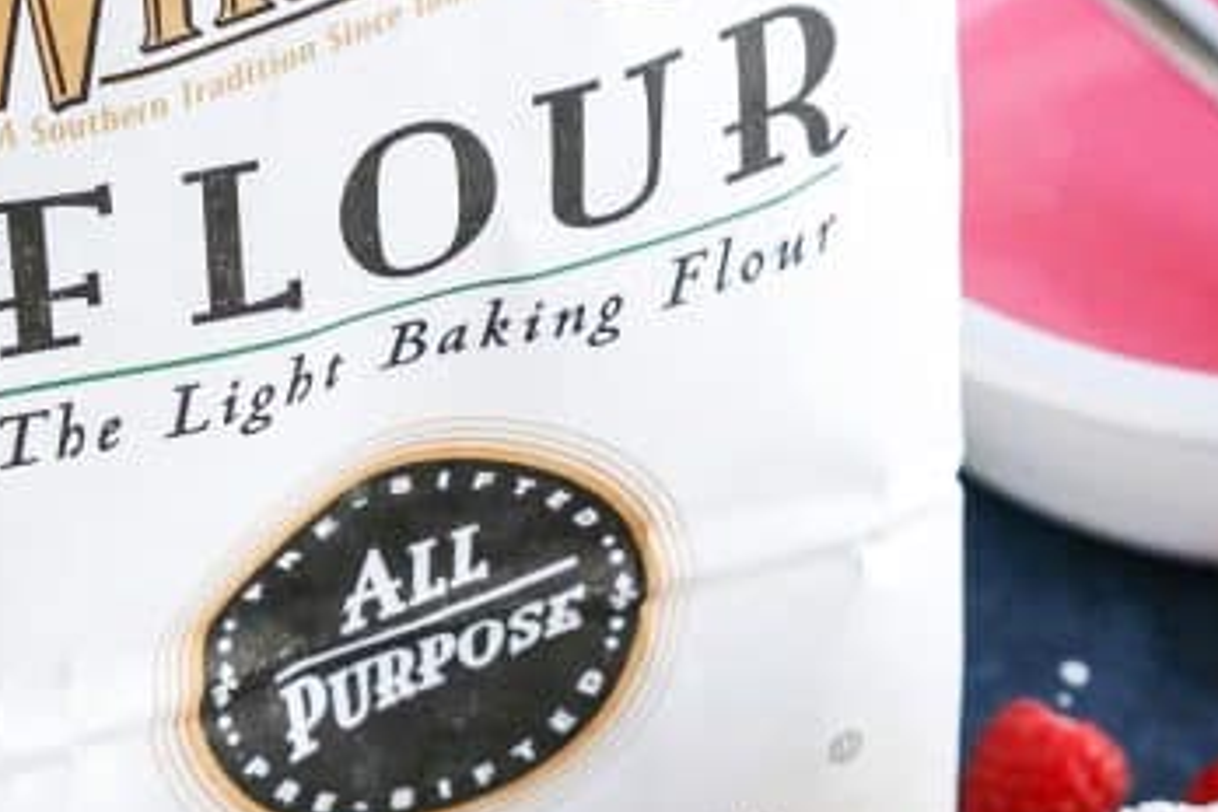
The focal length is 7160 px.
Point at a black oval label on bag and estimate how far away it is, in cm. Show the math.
Location: (425, 638)
Edges: (208, 764), (638, 519)
Span in pixels = √((638 - 208)² + (764 - 519)²) = 495 px
Real span ≈ 5.6 cm
Depth = focal length × real span / span in pixels = 7160 × 5.6 / 495 = 81.0 cm
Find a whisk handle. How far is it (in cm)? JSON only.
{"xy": [1170, 8], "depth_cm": 91.7}
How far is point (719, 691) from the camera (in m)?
0.836
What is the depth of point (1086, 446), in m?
0.901
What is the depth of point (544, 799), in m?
0.835
